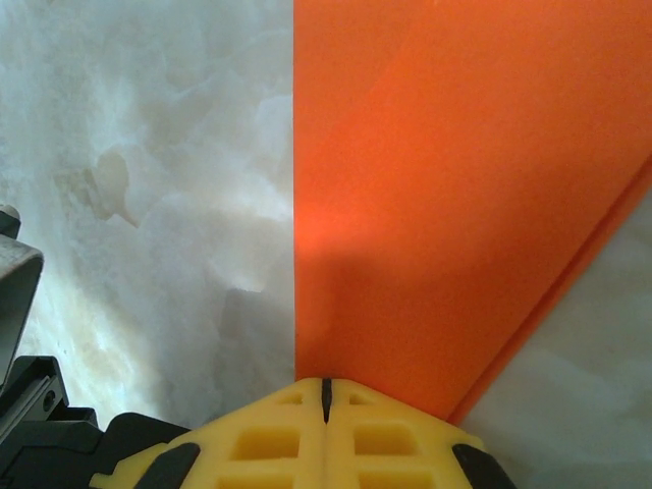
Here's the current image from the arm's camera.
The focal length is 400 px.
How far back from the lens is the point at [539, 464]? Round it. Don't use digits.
three inches
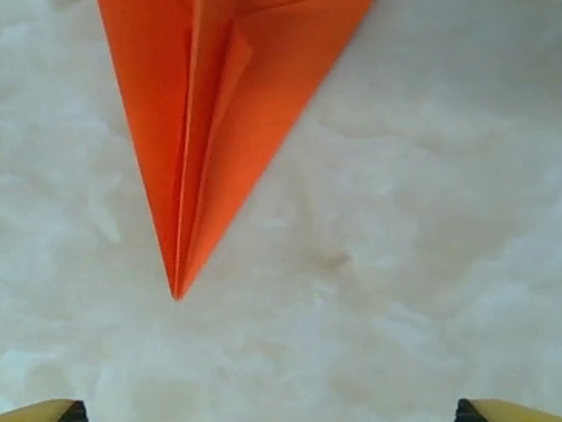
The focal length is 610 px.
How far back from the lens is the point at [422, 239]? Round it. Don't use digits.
nine inches
